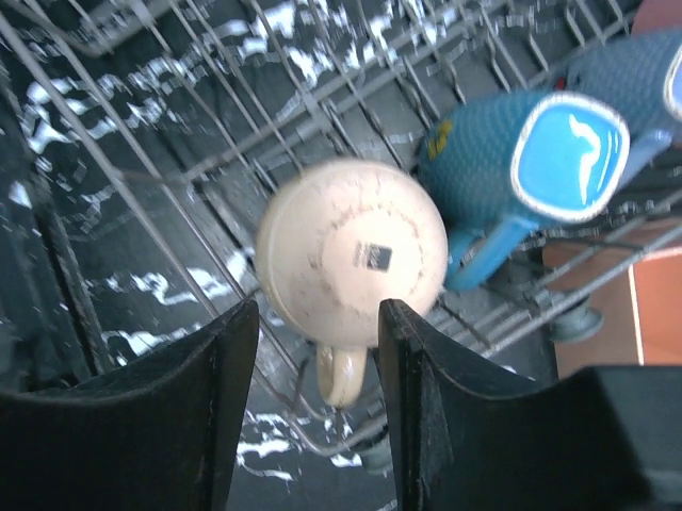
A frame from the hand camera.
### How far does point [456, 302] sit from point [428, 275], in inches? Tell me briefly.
The vector from point [428, 275] to point [456, 302] has a length of 4.3 inches.

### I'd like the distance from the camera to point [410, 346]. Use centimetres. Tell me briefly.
In this image, the depth of point [410, 346] is roughly 9.6 centimetres.

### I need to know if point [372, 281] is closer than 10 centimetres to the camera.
no

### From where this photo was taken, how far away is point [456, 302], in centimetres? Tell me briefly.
The camera sees point [456, 302] at a depth of 29.5 centimetres.

